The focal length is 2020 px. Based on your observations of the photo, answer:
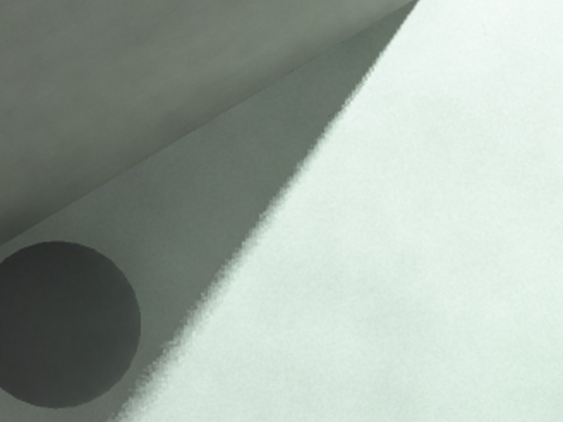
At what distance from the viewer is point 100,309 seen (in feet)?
1.533

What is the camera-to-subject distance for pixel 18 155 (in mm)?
425

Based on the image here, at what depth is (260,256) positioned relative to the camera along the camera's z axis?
1.660 ft

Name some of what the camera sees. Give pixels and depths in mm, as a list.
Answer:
- ball (57,325): 463 mm

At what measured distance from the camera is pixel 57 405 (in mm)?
476
